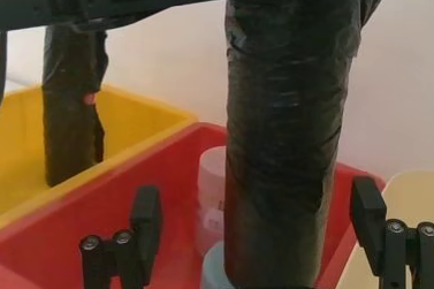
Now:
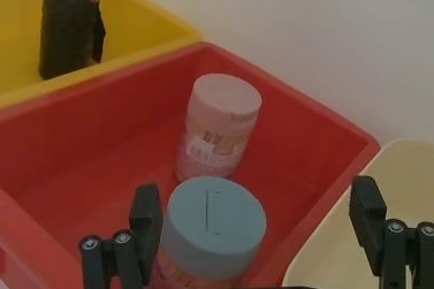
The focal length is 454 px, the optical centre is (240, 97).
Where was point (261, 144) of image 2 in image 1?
hidden
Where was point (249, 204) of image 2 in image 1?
hidden
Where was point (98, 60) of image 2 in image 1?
[100, 159]
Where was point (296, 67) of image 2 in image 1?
hidden
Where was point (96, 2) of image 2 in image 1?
[92, 105]
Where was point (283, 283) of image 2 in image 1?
out of view
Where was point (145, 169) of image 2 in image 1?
[167, 253]
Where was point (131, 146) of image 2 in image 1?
hidden
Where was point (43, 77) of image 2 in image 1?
[51, 185]
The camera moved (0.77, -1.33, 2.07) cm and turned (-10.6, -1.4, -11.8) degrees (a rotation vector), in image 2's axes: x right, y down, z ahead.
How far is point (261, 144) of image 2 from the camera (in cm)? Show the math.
Match in image 1: hidden, so can't triangulate
Depth by eye: about 39.1 cm
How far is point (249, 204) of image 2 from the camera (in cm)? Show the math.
Match in image 1: hidden, so can't triangulate
Depth by eye: about 22.9 cm
